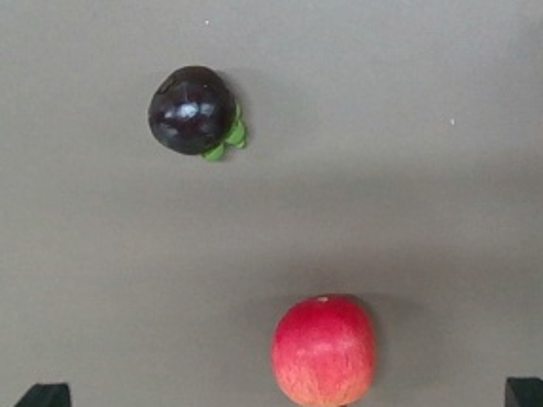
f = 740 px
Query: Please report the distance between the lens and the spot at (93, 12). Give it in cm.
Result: 54.7 cm.
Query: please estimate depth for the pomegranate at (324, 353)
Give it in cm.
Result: 51.5 cm.
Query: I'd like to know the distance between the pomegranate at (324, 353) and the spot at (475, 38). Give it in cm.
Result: 24.4 cm.
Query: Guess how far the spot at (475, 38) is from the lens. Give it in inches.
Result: 19.9 in.
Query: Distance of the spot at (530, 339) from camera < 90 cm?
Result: Yes.
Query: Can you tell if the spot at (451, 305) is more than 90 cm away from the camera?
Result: No.
